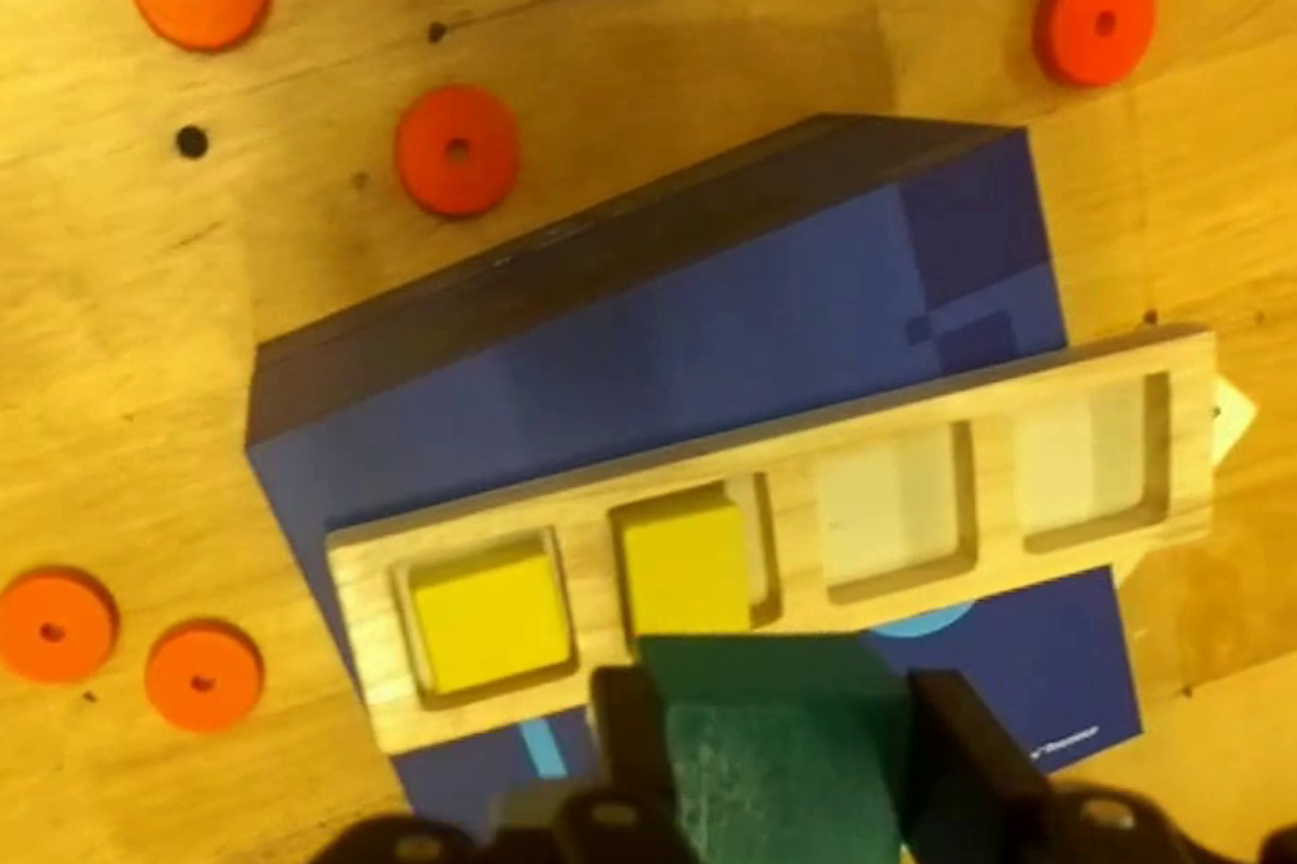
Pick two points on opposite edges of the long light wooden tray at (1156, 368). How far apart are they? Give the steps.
Physical size ≈ 21.3 cm
Edges: (350, 647), (1210, 422)
Apparent size = √((1210 - 350)² + (647 - 422)²) = 889 px
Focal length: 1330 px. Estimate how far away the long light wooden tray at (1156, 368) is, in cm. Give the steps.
Distance from the camera = focal length · physical size / apparent size = 1330 · 21.3 / 889 = 31.9 cm
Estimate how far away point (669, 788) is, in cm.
13.4
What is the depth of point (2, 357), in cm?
39.3
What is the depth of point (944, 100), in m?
0.419
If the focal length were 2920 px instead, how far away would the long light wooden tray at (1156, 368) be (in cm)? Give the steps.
Distance from the camera = focal length · physical size / apparent size = 2920 · 21.3 / 889 = 70.0 cm
